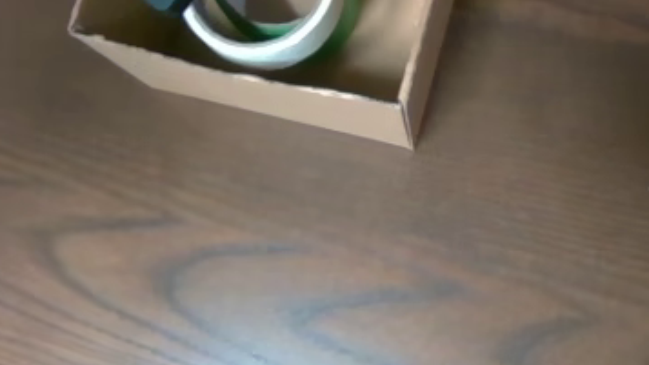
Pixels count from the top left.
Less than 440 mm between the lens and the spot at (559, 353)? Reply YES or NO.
YES
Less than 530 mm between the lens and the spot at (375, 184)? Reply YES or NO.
YES
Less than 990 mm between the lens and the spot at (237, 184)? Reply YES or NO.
YES
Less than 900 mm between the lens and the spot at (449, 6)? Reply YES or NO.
YES
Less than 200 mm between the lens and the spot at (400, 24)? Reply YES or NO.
NO
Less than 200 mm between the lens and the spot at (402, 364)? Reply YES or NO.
NO
